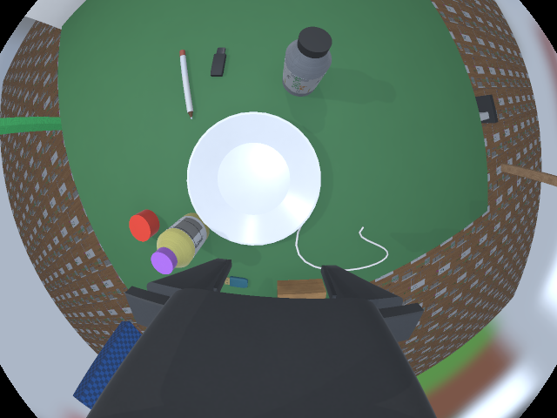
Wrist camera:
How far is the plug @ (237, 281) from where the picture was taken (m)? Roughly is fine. It's about 0.32 m away.
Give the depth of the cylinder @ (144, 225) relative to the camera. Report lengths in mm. Its depth is about 264 mm.
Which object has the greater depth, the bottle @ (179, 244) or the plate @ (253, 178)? The plate sits farther back.
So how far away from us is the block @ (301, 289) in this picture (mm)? Looks like 304 mm.
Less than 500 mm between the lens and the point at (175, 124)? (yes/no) yes
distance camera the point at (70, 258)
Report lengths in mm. Depth: 1308 mm.
